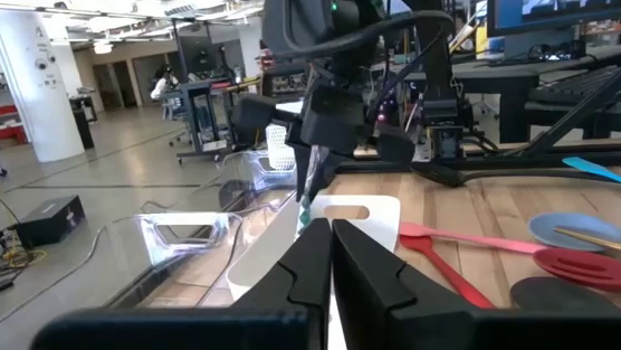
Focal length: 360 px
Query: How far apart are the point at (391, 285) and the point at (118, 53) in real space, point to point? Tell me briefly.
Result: Estimated: 557.6 cm.
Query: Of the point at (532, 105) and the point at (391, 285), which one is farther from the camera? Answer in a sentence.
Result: The point at (532, 105) is further.
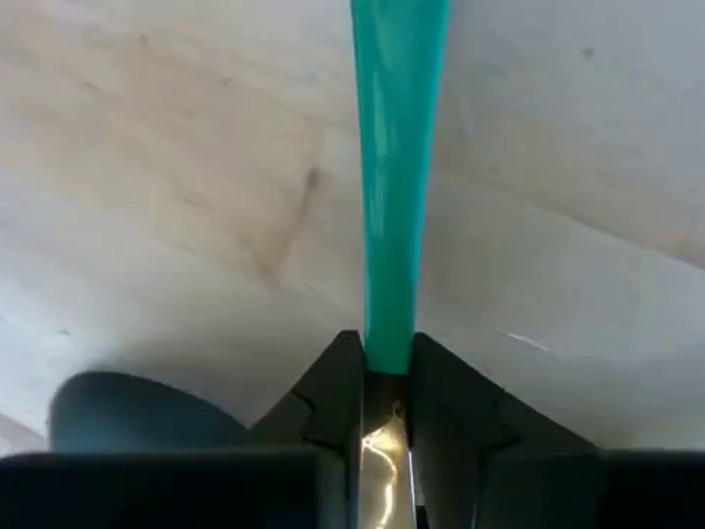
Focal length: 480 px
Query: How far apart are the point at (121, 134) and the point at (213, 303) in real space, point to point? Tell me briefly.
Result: Estimated: 5.1 cm.
